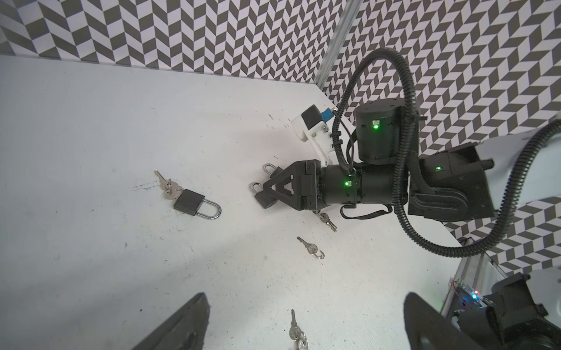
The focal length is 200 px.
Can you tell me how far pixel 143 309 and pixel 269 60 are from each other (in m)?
0.640

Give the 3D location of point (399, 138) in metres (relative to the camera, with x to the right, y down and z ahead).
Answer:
(0.105, -0.056, 0.215)

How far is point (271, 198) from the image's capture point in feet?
1.140

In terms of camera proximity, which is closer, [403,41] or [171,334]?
[171,334]

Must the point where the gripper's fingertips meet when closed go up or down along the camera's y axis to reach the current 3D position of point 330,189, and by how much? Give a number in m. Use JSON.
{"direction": "up", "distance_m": 0.054}

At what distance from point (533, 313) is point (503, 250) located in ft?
1.192

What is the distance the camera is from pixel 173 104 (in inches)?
15.53

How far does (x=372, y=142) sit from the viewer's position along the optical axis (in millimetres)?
221

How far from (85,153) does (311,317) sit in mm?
378

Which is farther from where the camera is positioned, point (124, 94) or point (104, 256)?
point (124, 94)

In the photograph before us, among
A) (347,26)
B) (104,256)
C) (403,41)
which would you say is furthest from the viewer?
(347,26)

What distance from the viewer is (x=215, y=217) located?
0.293 m

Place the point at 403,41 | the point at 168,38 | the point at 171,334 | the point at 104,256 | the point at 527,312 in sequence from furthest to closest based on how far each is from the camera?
the point at 403,41 → the point at 168,38 → the point at 527,312 → the point at 104,256 → the point at 171,334

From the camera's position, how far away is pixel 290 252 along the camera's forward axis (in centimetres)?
31.4

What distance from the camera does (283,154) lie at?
447mm

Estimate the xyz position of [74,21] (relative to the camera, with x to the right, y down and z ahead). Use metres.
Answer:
(-0.394, -0.274, 0.342)

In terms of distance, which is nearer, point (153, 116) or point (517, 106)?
point (153, 116)

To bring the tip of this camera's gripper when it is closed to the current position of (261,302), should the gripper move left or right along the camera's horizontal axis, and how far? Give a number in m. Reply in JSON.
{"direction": "left", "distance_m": 0.054}

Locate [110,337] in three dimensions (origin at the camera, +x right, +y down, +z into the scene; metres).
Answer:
(-0.185, 0.128, 0.186)

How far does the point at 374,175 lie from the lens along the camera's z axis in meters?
0.246

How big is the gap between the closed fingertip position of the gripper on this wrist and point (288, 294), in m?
0.201

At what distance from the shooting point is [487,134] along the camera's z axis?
0.500m

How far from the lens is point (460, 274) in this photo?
1.501ft

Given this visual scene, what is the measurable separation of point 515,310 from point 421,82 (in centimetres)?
54.1

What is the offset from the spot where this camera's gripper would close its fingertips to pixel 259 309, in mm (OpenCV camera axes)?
(-55, 89, 156)

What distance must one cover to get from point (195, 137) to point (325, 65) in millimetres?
582

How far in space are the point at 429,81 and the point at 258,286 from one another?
0.655 m
